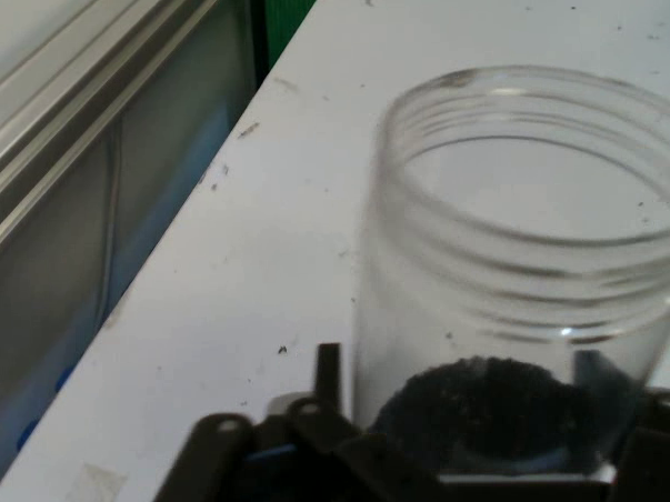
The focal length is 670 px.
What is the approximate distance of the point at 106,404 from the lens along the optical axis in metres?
0.29

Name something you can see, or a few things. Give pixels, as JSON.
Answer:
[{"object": "dark granules", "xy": [477, 412]}, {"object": "jar", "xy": [523, 267]}]

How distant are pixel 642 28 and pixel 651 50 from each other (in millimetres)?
32

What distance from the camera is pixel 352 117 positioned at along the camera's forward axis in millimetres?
430

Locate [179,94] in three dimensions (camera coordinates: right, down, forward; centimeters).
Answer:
(-18.1, -18.2, 78.7)

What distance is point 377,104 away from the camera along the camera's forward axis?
43.9cm

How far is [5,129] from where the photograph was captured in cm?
43.1

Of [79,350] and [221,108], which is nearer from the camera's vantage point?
[79,350]

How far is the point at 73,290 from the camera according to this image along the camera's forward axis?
0.68m

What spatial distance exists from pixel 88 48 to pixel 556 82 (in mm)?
330

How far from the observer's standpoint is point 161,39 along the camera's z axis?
560mm

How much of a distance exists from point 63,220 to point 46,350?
0.13 metres

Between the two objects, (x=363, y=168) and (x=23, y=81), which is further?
(x=23, y=81)

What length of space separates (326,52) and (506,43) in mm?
131

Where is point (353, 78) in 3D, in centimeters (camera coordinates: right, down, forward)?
(1.3, -11.7, 45.8)

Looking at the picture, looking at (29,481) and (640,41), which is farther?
(640,41)

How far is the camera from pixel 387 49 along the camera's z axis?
483 mm

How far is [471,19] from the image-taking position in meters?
0.51
